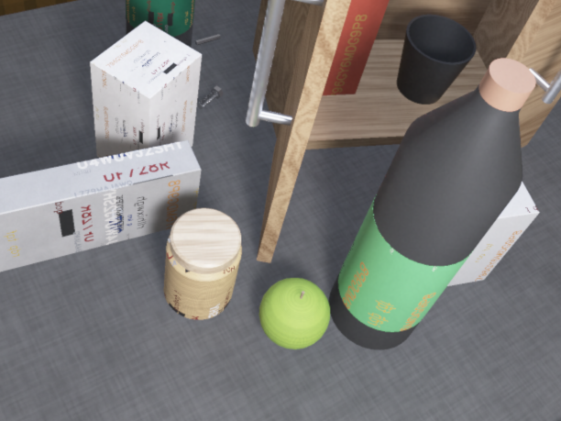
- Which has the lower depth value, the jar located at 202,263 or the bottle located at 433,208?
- The bottle
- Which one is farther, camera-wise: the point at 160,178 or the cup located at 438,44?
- The cup located at 438,44
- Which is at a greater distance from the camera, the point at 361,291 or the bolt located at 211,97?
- The bolt located at 211,97
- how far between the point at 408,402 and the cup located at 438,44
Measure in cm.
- About 43.3 centimeters
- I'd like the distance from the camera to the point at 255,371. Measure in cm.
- About 60.7 centimeters
